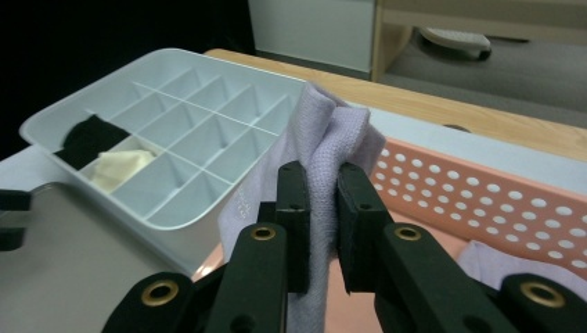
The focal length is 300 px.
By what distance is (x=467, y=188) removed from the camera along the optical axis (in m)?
0.248

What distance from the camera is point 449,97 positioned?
4.633 feet

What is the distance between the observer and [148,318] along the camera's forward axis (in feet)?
0.163

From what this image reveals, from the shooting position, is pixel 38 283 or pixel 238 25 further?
pixel 238 25

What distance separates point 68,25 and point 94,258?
101.3cm

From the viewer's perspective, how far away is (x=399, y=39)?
166.8cm

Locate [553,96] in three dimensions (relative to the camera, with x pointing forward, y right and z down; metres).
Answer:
(1.334, 1.163, -0.311)

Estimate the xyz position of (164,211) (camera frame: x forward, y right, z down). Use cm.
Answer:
(28.0, -12.0, 4.2)

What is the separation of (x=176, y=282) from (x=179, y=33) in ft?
4.865

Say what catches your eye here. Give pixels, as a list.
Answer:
- lilac sock [326, 158]

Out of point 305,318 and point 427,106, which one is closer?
point 305,318

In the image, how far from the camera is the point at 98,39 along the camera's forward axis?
1.062 meters

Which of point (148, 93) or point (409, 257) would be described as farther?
point (148, 93)

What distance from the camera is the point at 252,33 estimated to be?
5.264 ft

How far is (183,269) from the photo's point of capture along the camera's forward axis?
28.8cm

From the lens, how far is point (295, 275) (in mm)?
77

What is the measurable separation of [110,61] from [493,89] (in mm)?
1667

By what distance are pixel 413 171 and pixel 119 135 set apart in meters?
0.332
